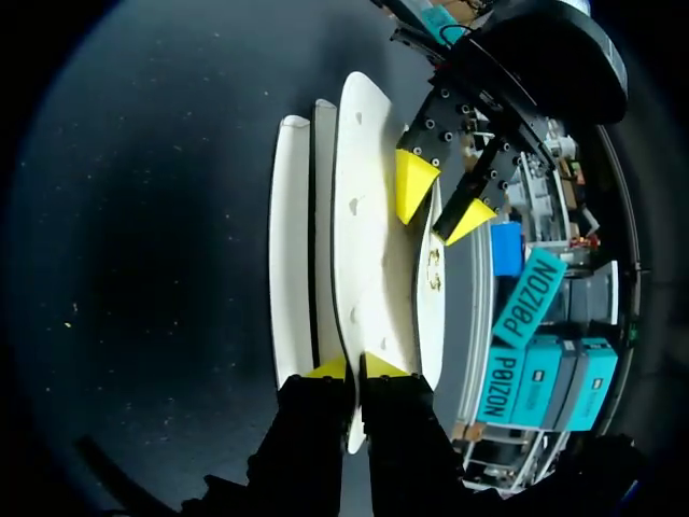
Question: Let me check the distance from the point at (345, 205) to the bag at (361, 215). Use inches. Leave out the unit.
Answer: 0.4

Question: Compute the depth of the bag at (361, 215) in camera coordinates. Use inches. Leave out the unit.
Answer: 3.9

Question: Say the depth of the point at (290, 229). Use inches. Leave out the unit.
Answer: 4.9

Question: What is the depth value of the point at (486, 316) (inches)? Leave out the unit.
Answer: 28.0

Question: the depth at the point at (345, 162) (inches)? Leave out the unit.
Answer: 3.5

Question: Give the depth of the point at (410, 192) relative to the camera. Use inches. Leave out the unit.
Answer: 4.5

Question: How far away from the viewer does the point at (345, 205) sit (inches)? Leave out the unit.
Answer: 3.5

